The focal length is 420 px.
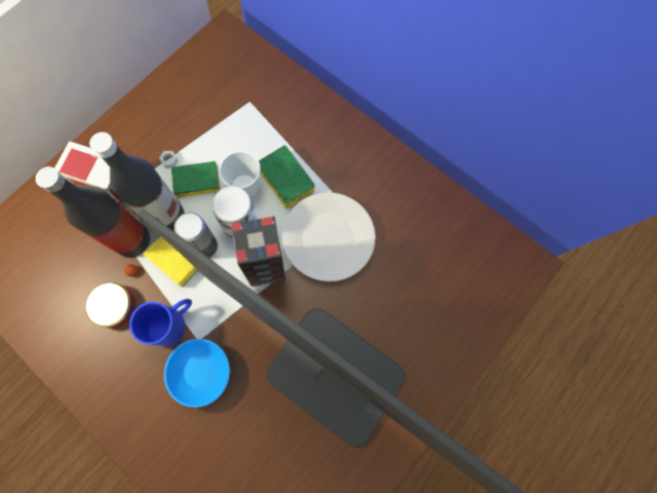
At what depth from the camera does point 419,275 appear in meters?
0.853

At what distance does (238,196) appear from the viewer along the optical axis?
75.1 centimetres

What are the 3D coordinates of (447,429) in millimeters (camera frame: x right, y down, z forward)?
(417, 653, 1527)

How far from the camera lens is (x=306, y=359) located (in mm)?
782

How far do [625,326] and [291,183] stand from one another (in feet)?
4.979

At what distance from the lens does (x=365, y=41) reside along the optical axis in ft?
2.829

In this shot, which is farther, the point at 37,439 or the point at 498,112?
the point at 37,439

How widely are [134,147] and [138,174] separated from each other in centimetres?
29.7

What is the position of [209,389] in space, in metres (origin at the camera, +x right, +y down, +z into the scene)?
(-0.221, 0.265, 0.756)

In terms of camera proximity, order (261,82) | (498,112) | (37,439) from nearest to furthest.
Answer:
(498,112) < (261,82) < (37,439)

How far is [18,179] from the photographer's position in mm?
932

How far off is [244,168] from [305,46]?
0.378 metres

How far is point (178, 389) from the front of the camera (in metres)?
0.742

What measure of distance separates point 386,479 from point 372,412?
114 millimetres

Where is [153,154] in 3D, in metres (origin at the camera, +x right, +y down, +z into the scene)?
(-0.384, -0.201, 0.883)

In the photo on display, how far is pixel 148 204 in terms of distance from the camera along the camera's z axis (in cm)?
69.5

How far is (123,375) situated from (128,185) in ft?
1.209

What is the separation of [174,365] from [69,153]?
1.372ft

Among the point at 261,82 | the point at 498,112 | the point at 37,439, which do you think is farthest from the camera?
the point at 37,439

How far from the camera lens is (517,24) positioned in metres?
0.629

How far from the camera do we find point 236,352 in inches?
30.93

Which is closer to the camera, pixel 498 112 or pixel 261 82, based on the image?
pixel 498 112
